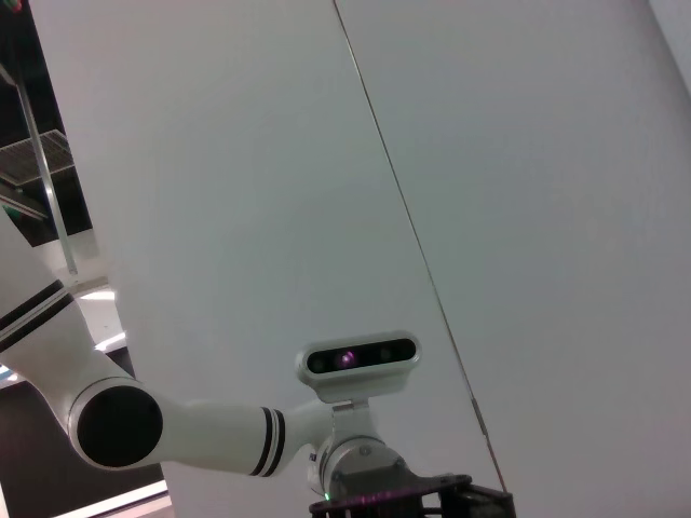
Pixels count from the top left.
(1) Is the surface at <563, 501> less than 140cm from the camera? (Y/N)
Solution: Y
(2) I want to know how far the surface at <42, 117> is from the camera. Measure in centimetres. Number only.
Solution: 381.5
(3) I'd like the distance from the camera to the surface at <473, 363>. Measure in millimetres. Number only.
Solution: 798
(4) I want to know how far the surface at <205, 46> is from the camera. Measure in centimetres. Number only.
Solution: 87.7
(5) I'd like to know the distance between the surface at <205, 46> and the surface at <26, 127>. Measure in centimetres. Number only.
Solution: 349.8
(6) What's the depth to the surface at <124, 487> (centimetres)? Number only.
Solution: 467.3
